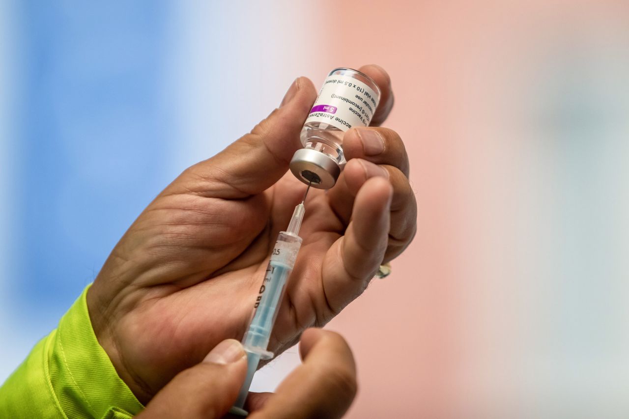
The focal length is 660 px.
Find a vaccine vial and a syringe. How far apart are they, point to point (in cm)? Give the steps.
Vaccine vial: at (331, 125), depth ≈ 25.1 cm
Syringe: at (269, 300), depth ≈ 24.3 cm
Gap across the image ≈ 6.9 cm
Depth gap = 25.1 − 24.3 = 0.8 cm
Distance = √(gap across the image² + depth gap²) = √(6.9² + 0.8²) = 6.9 cm
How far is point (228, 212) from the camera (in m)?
0.279
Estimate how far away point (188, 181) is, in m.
0.284
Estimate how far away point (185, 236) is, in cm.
27.5
